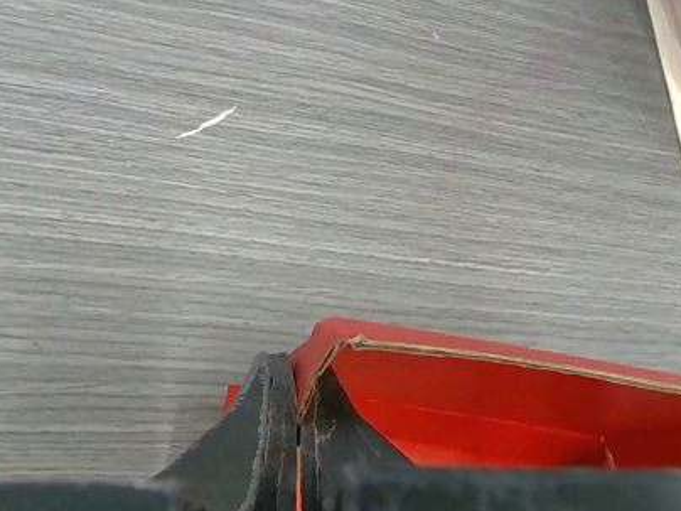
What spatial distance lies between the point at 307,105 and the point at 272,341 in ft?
0.311

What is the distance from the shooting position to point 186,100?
242 mm

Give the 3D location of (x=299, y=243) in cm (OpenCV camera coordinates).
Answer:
(-1.5, -0.4, 23.7)

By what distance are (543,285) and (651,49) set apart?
0.151 m

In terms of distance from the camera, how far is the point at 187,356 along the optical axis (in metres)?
0.210

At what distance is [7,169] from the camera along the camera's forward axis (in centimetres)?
21.2

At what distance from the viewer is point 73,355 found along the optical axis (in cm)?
19.9

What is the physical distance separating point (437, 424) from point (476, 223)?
8.8 cm

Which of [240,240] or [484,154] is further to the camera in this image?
[484,154]

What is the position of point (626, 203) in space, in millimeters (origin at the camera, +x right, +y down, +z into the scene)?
(125, -23, 296)

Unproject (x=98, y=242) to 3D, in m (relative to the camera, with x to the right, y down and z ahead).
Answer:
(-0.079, -0.004, 0.214)

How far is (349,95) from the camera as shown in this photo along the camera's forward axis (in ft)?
0.876

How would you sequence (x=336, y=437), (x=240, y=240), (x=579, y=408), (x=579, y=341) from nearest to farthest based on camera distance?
(x=336, y=437), (x=579, y=408), (x=240, y=240), (x=579, y=341)

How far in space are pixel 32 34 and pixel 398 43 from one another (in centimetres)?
14.3

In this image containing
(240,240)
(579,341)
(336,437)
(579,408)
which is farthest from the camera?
(579,341)

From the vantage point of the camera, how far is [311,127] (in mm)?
256

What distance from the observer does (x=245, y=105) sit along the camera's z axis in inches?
9.83

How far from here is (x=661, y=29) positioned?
33.9 centimetres

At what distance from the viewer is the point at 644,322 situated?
0.277 m

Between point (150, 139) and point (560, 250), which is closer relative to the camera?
point (150, 139)

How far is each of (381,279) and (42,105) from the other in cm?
13.2

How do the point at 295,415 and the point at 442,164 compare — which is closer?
the point at 295,415

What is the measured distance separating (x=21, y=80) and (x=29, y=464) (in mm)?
128
